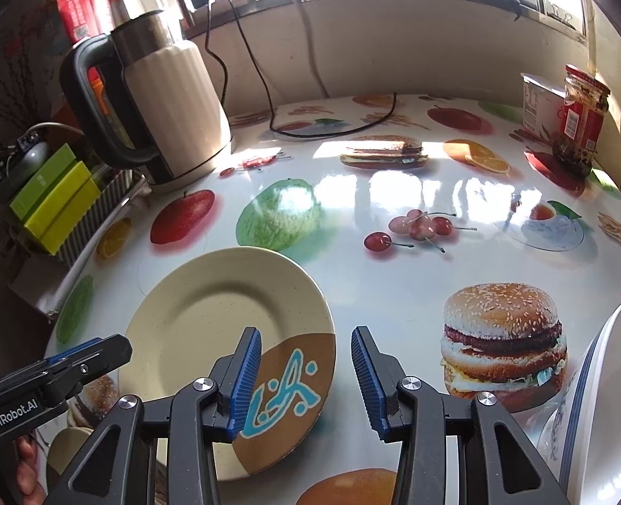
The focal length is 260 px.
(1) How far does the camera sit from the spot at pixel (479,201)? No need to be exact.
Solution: 7 in, roughly.
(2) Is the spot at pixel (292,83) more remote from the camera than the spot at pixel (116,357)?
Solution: yes
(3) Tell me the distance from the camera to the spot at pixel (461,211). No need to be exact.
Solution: The camera is 7 in from the spot at pixel (461,211).
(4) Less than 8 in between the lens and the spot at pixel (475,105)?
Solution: no
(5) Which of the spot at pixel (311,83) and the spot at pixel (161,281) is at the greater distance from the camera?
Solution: It's the spot at pixel (311,83).
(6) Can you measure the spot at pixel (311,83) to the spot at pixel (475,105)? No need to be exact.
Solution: approx 12 in
